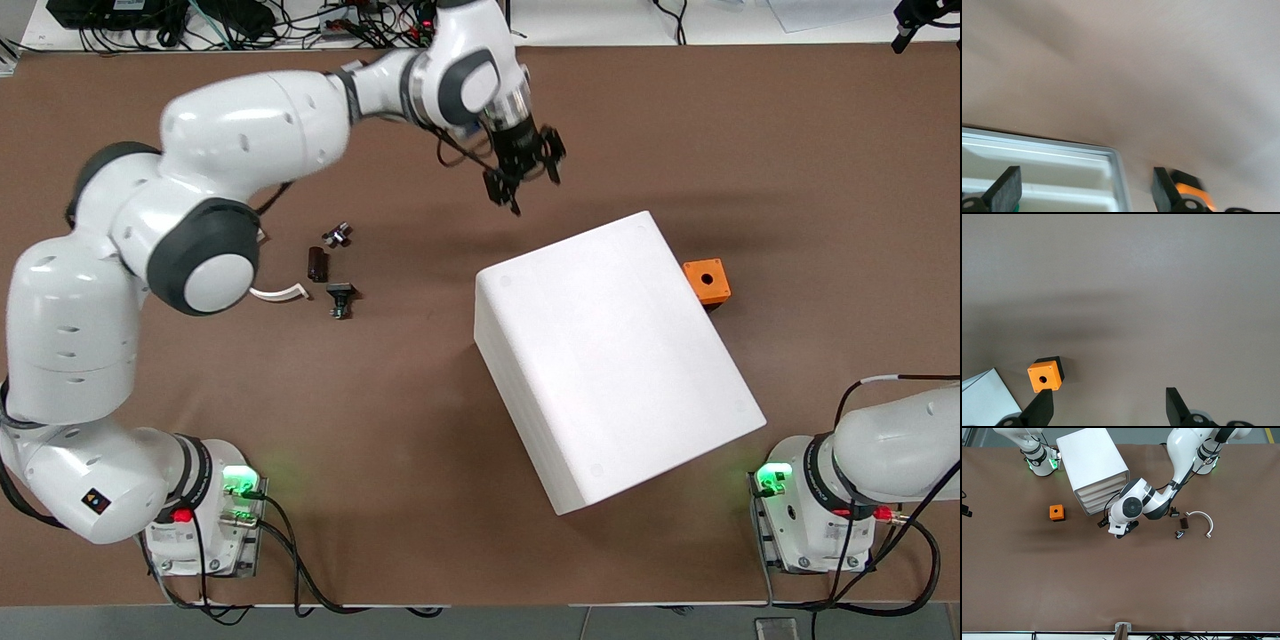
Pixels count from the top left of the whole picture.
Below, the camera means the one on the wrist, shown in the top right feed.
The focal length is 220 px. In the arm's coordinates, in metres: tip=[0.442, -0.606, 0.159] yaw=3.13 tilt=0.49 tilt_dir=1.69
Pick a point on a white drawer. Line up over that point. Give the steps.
White drawer: pixel (1117, 168)
Going straight down, the gripper lands at: (1084, 74)
Error right in the image ≈ 0.042 m
Error up in the image ≈ -0.149 m
Image right, in the arm's axes = (cos(yaw), sin(yaw)) = (cos(3.13), sin(3.13)) = (-1.000, 0.012)
Image up, in the arm's axes = (-sin(yaw), cos(yaw)) = (-0.012, -1.000)
Move = error right · image right + error up · image up = 0.042 · (-1.000, 0.012) + (-0.149) · (-0.012, -1.000) = (-0.040, 0.150) m
New position = tip + move = (0.442, -0.606) + (-0.040, 0.150) = (0.402, -0.456) m
Distance to move = √((-0.040)² + 0.150²) = 0.155 m
Lined up before the move (within 0.02 m)? 0.155 ≥ 0.02, so no
